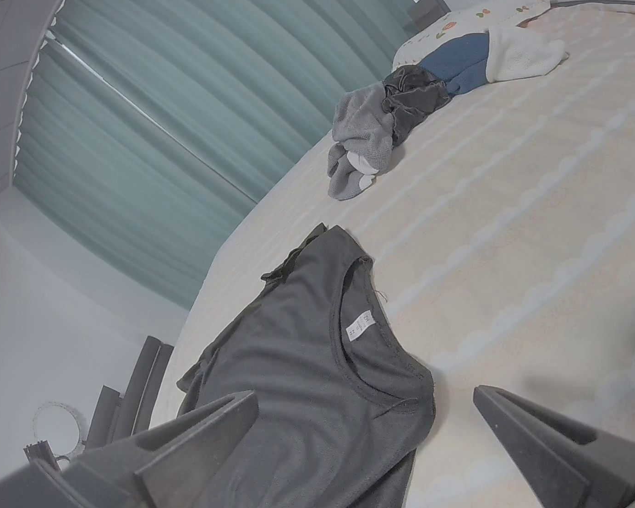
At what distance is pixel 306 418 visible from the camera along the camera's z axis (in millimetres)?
203

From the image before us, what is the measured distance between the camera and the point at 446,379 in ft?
0.44

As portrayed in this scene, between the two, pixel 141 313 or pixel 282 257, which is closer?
pixel 282 257

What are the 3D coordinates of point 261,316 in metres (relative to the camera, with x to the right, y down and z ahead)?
(-0.103, 0.110, 0.419)

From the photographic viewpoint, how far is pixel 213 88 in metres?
1.32

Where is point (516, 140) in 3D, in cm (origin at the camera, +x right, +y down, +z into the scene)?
(22.1, -13.8, 20.0)

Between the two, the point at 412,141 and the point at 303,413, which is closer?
the point at 303,413

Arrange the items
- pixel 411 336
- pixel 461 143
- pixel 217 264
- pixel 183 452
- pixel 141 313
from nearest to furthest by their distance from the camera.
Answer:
pixel 183 452 < pixel 411 336 < pixel 461 143 < pixel 217 264 < pixel 141 313

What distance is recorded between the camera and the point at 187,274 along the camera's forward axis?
7.406ft

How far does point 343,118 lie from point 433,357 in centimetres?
47.3

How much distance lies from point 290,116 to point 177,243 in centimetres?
146.0

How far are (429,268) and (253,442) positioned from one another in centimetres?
29.2

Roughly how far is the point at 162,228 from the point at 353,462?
2304 mm

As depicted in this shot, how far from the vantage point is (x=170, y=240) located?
2.02 metres

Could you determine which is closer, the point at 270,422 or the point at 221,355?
the point at 270,422

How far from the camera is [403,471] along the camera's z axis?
0.11m

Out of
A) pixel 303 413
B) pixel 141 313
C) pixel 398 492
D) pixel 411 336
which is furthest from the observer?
pixel 141 313

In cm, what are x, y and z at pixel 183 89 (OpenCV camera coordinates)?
(-90.7, -107.2, 130.8)

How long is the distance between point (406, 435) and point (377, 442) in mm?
26

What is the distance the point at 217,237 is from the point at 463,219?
2.07 metres

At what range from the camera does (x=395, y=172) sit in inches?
14.30

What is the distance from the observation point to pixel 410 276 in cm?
21.7

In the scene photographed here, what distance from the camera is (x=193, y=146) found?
5.079 feet
